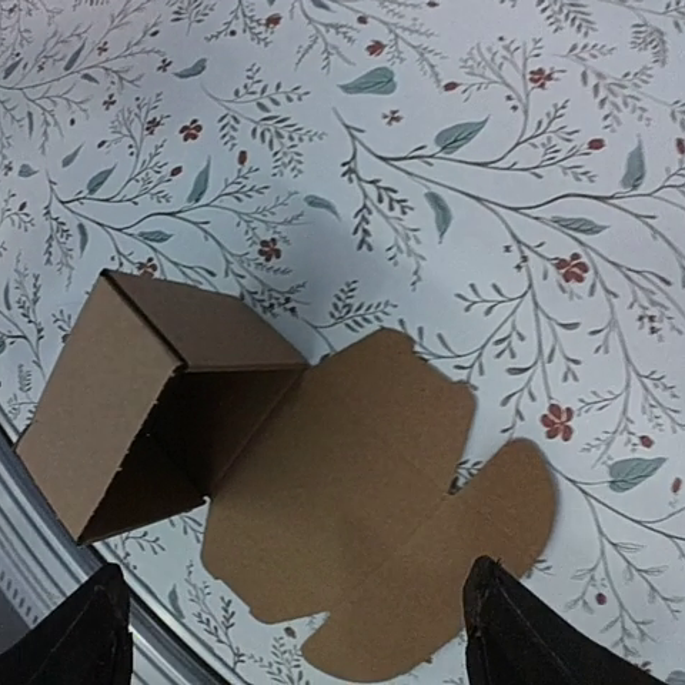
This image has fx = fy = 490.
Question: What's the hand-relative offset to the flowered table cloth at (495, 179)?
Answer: 10.4 centimeters to the right; 6.7 centimeters up; 17.5 centimeters forward

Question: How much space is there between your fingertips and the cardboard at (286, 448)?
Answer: 17.4 centimeters

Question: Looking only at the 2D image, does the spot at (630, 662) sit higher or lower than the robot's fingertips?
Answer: lower

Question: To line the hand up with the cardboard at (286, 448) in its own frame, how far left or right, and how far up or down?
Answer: 0.3 centimeters to the left; 8.0 centimeters down

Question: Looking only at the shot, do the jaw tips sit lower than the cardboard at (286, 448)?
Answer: yes

